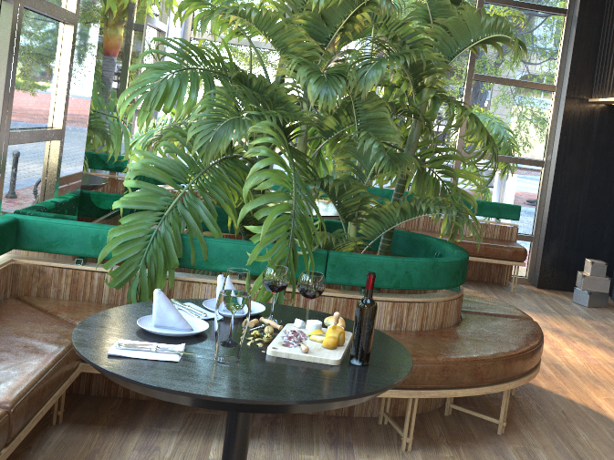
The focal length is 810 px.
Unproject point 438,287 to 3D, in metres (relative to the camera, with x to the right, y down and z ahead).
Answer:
(0.70, 0.31, 4.30)

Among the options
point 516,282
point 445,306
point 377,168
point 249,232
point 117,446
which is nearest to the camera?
point 117,446

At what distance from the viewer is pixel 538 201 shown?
8.42 meters

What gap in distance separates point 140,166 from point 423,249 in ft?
6.40

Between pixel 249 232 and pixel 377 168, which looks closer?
pixel 377 168

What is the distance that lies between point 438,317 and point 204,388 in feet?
7.44

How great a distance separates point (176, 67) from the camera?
4.25 metres

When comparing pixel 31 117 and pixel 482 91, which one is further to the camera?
pixel 482 91

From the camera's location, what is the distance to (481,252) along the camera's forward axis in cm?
787

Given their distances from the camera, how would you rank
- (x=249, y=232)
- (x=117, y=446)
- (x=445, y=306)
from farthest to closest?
(x=249, y=232)
(x=445, y=306)
(x=117, y=446)

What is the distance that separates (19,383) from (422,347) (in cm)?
182

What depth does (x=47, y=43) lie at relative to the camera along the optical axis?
409 cm

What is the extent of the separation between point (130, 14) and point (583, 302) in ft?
17.0

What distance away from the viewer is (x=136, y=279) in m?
3.96

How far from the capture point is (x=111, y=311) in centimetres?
295

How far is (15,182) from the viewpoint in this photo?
13.7ft

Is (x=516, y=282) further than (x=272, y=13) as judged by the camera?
Yes

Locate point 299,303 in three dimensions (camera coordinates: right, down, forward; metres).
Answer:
(-0.03, 0.37, 4.17)

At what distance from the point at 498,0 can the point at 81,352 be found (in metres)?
6.78

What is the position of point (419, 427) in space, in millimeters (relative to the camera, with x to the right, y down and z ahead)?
(581, 1015, 4208)

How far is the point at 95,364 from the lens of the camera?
241 centimetres

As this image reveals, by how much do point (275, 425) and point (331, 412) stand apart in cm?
34

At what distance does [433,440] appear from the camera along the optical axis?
4.06 m
